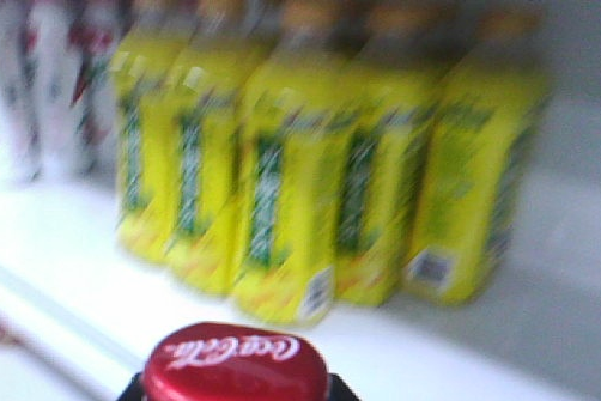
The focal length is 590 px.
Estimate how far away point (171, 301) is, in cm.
46.7
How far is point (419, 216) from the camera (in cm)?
44.2
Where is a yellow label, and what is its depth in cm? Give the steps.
Position in the image: (490, 108)
Endpoints: (443, 301), (498, 72)
Span in pixels = √((498 - 443)² + (301 - 72)²) = 236 px
Actual span ≈ 16.6 cm
Depth = focal length · actual span / span in pixels = 590 · 16.6 / 236 = 41.5 cm
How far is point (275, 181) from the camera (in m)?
0.363
